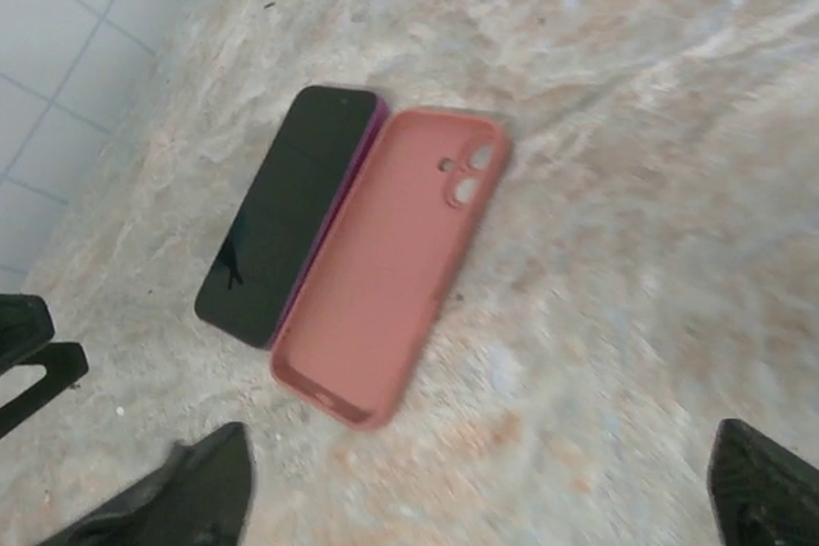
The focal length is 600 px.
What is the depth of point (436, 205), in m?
0.278
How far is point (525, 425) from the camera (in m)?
0.224
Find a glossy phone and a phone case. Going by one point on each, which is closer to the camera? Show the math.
Glossy phone: at (319, 149), depth ≈ 32.4 cm
Phone case: at (349, 343), depth ≈ 27.2 cm
Comparison: 27.2 < 32.4
Answer: phone case
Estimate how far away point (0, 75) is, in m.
0.452
